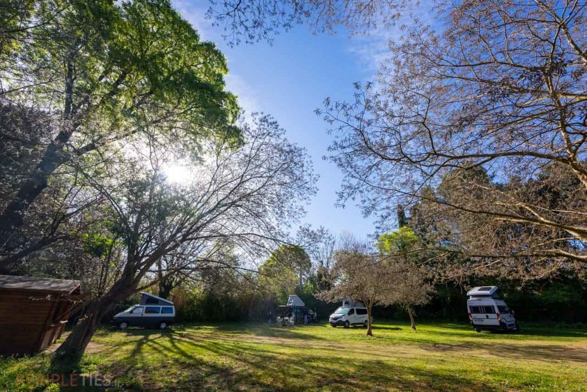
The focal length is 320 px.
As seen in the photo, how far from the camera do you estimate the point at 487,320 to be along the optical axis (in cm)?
2083

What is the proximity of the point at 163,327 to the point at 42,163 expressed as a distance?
19.0 meters

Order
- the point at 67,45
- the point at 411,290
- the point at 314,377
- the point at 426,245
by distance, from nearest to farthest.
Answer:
the point at 67,45, the point at 314,377, the point at 426,245, the point at 411,290

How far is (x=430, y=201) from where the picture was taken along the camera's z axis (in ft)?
23.1

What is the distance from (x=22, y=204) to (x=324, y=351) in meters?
9.87

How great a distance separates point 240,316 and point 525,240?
26.0m

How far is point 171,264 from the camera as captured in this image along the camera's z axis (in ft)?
32.3

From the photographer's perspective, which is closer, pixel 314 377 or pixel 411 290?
pixel 314 377

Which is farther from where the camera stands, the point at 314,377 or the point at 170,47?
the point at 170,47

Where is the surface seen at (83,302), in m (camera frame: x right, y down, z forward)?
(-6.83, 3.48, 10.29)

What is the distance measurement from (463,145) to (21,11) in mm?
7544

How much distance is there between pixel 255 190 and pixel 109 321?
20261 mm

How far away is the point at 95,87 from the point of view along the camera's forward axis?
802 centimetres

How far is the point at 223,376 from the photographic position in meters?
7.23

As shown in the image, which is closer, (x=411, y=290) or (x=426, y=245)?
(x=426, y=245)

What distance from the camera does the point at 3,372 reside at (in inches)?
269

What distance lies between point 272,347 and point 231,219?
231 inches

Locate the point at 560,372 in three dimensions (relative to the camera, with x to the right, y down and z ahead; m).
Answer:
(6.59, 4.34, 7.78)

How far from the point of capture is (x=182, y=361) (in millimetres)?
9242

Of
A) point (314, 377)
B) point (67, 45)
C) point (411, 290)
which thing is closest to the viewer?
point (67, 45)

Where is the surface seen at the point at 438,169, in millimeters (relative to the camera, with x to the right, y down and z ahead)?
(3009, -540, 6539)

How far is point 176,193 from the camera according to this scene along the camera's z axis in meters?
7.80

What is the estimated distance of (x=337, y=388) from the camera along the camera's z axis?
6.02 m
